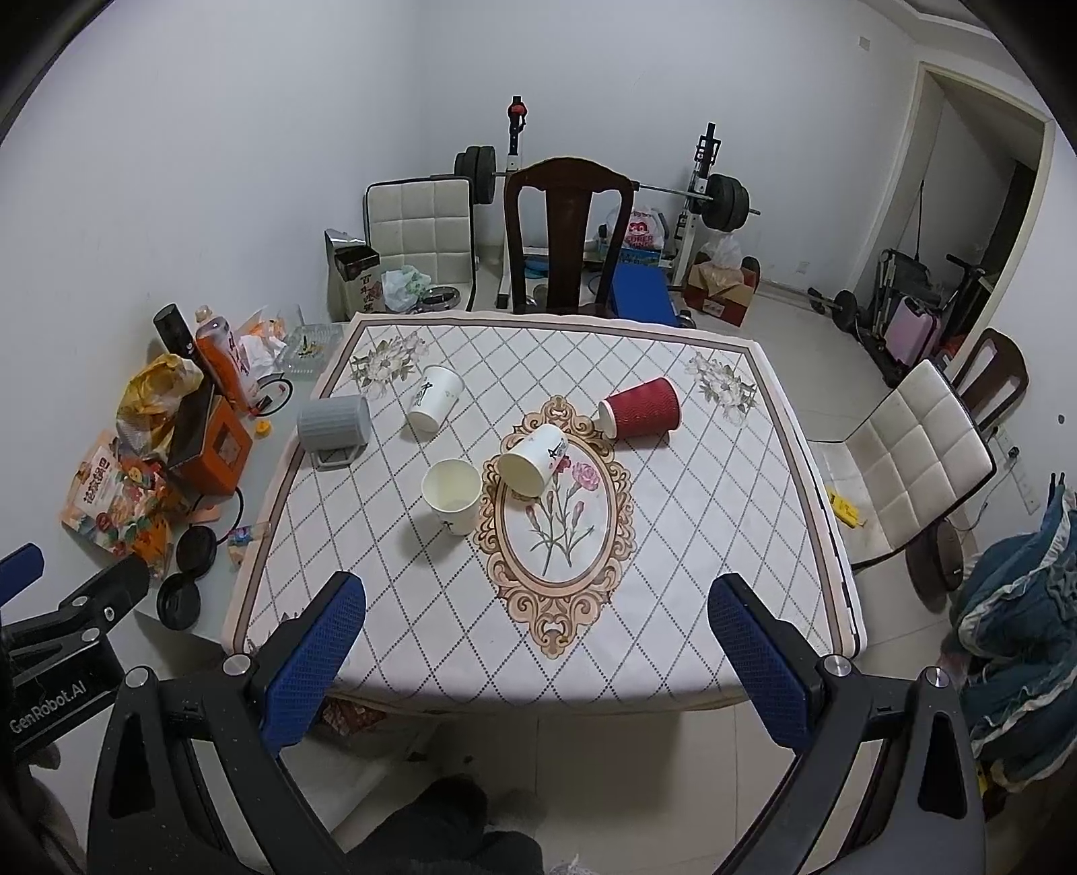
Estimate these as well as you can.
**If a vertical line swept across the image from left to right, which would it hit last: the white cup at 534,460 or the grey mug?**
The white cup

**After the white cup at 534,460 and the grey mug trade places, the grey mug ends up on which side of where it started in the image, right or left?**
Right

